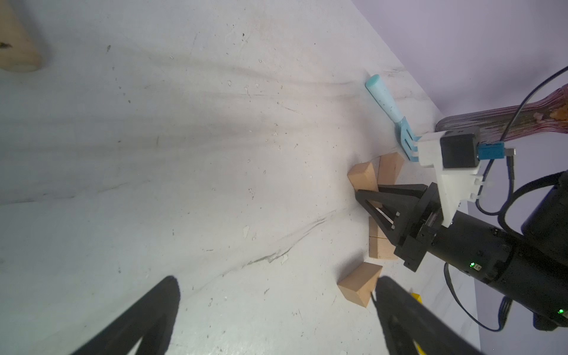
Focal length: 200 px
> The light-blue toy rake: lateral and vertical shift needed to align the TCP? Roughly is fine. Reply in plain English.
0.17m right and 0.06m up, then it's aligned.
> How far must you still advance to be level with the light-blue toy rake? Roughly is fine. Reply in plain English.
That'd be 0.32m.
